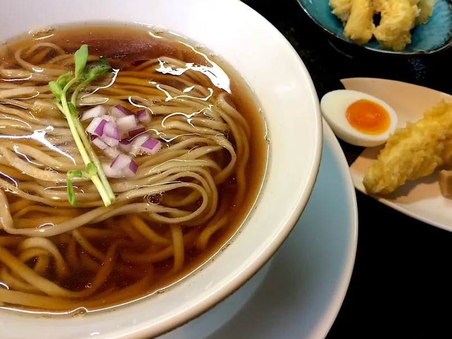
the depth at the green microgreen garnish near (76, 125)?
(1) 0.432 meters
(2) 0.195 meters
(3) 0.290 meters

3

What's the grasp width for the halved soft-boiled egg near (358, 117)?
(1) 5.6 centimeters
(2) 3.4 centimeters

2

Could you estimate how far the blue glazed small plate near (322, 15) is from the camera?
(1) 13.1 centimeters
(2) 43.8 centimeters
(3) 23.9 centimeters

2

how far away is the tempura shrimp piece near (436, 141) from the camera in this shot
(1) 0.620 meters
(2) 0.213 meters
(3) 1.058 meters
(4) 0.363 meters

4

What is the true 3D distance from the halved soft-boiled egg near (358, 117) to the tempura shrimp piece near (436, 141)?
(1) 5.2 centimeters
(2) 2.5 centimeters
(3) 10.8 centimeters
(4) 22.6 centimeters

1

